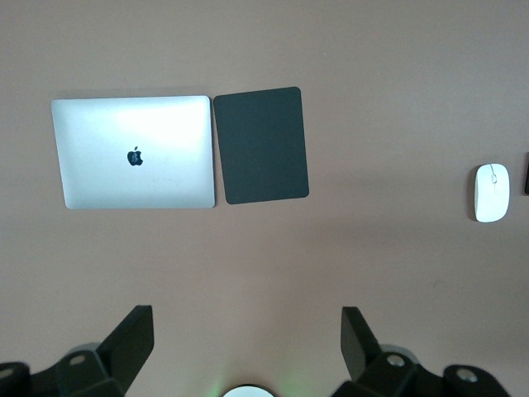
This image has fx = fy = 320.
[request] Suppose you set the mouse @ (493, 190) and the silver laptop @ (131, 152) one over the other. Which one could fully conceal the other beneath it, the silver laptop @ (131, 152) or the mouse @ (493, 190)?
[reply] the silver laptop
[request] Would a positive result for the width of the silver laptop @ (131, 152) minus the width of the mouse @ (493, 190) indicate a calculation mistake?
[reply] no
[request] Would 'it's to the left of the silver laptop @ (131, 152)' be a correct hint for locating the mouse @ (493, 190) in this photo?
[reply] no
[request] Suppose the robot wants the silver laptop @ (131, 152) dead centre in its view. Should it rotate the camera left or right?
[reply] left
